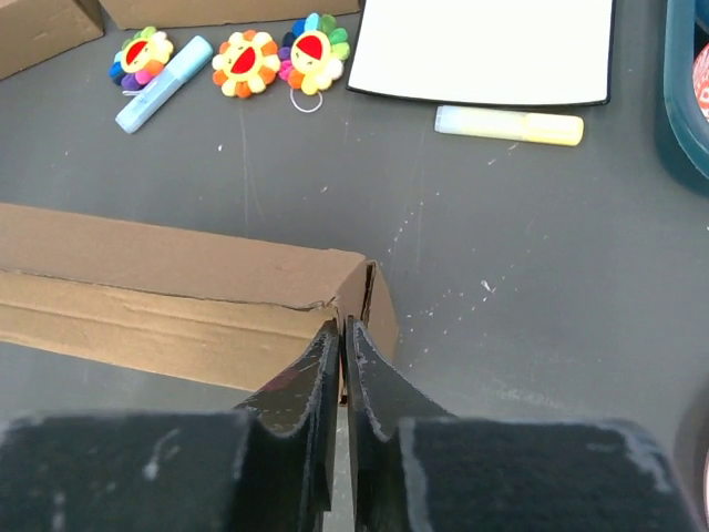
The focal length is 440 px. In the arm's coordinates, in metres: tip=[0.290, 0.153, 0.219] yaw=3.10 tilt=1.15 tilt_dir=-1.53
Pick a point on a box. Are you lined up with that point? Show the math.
Box: at (215, 309)
Spot straight below the gripper: (390, 362)
Gap right in the picture ~ -0.050 m
Gap up in the picture ~ 0.009 m
Picture right, in the arm's axes = (cos(yaw), sin(yaw)) = (cos(3.10), sin(3.10)) = (-0.999, 0.042)
Picture up, in the arm's axes = (-sin(yaw), cos(yaw)) = (-0.042, -0.999)
Move = gap right * picture right + gap up * picture up = -0.050 * (-0.999, 0.042) + 0.009 * (-0.042, -0.999) = (0.050, -0.011) m
New position = tip + move = (0.290, 0.153) + (0.050, -0.011) = (0.340, 0.142) m
Length of the move = sqrt(0.050**2 + (-0.011)**2) = 0.051 m
Lined up (within 0.02 m)? 0.051 >= 0.02, so no
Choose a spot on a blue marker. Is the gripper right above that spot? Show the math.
Blue marker: at (195, 54)
Spot straight below the gripper: (390, 362)
Gap right in the picture ~ -0.180 m
Gap up in the picture ~ 0.290 m
Picture right, in the arm's axes = (cos(yaw), sin(yaw)) = (cos(3.10), sin(3.10)) = (-0.999, 0.042)
Picture up, in the arm's axes = (-sin(yaw), cos(yaw)) = (-0.042, -0.999)
Move = gap right * picture right + gap up * picture up = -0.180 * (-0.999, 0.042) + 0.290 * (-0.042, -0.999) = (0.168, -0.297) m
New position = tip + move = (0.290, 0.153) + (0.168, -0.297) = (0.458, -0.144) m
Length of the move = sqrt(0.168**2 + (-0.297)**2) = 0.341 m
Lined up (within 0.02 m)? 0.341 >= 0.02, so no
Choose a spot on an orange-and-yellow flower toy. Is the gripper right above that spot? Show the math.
Orange-and-yellow flower toy: at (247, 63)
Spot straight below the gripper: (390, 362)
Gap right in the picture ~ -0.124 m
Gap up in the picture ~ 0.270 m
Picture right, in the arm's axes = (cos(yaw), sin(yaw)) = (cos(3.10), sin(3.10)) = (-0.999, 0.042)
Picture up, in the arm's axes = (-sin(yaw), cos(yaw)) = (-0.042, -0.999)
Move = gap right * picture right + gap up * picture up = -0.124 * (-0.999, 0.042) + 0.270 * (-0.042, -0.999) = (0.113, -0.275) m
New position = tip + move = (0.290, 0.153) + (0.113, -0.275) = (0.403, -0.122) m
Length of the move = sqrt(0.113**2 + (-0.275)**2) = 0.297 m
Lined up (within 0.02 m)? 0.297 >= 0.02, so no
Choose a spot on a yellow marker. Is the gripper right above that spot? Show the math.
Yellow marker: at (562, 130)
Spot straight below the gripper: (390, 362)
Gap right in the picture ~ 0.143 m
Gap up in the picture ~ 0.178 m
Picture right, in the arm's axes = (cos(yaw), sin(yaw)) = (cos(3.10), sin(3.10)) = (-0.999, 0.042)
Picture up, in the arm's axes = (-sin(yaw), cos(yaw)) = (-0.042, -0.999)
Move = gap right * picture right + gap up * picture up = 0.143 * (-0.999, 0.042) + 0.178 * (-0.042, -0.999) = (-0.150, -0.172) m
New position = tip + move = (0.290, 0.153) + (-0.150, -0.172) = (0.140, -0.019) m
Length of the move = sqrt((-0.150)**2 + (-0.172)**2) = 0.228 m
Lined up (within 0.02 m)? 0.228 >= 0.02, so no
